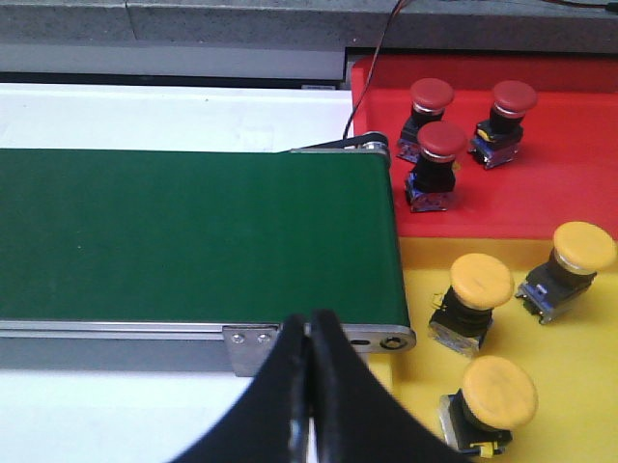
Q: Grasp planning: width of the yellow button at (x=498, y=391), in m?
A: Roughly 0.036m.
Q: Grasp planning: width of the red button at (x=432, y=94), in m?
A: Roughly 0.035m.
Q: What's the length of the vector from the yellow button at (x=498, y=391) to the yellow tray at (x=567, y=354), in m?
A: Roughly 0.127m.
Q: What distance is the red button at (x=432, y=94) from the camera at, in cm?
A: Roughly 41.2cm.
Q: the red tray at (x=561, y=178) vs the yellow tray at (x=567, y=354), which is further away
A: The red tray.
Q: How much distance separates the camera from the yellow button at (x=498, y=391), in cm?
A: Roughly 24.6cm.
